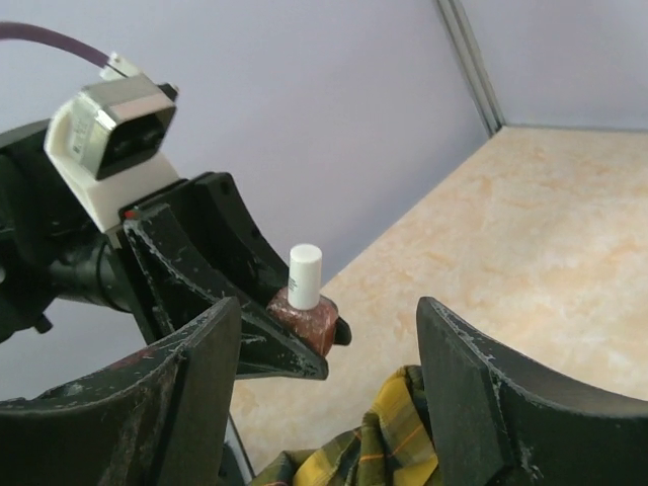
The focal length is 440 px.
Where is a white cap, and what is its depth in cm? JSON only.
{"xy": [307, 255], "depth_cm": 21.0}
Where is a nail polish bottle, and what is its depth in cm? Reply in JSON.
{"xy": [301, 308], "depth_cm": 22.5}
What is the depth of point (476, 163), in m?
0.80
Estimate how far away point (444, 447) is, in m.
0.11
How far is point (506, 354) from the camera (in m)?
0.10
